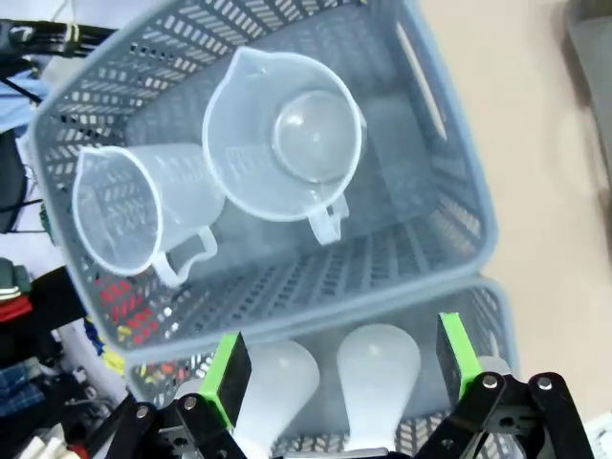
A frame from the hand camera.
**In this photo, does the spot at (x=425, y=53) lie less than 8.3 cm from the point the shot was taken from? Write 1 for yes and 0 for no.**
0

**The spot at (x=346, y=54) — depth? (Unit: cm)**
Its depth is about 27.2 cm.

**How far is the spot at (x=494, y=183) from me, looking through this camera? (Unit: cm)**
About 27.9 cm.

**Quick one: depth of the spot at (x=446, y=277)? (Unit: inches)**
Its depth is about 7.1 in.

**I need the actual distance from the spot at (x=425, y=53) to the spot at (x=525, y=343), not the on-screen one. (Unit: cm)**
I get 31.1 cm.

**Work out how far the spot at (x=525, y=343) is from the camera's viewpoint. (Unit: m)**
Approximately 0.309 m.

